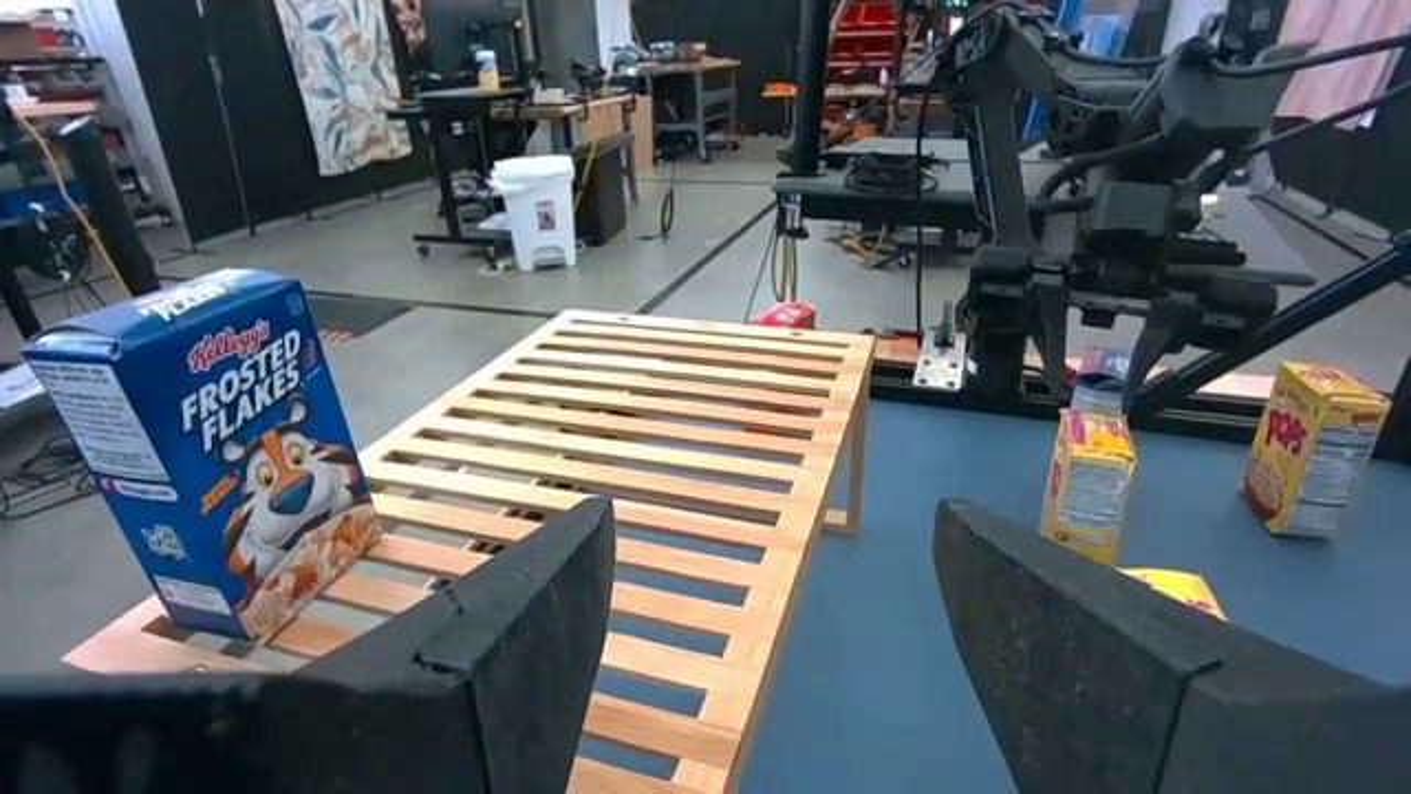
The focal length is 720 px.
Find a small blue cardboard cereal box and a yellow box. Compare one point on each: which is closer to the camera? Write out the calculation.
Small blue cardboard cereal box: at (184, 373), depth: about 23.0 cm
Yellow box: at (1094, 453), depth: about 45.6 cm
Depths: 23.0 < 45.6
Closer: small blue cardboard cereal box
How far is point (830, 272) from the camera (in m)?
3.695
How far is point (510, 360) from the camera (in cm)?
50.1
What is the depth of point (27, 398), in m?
2.517
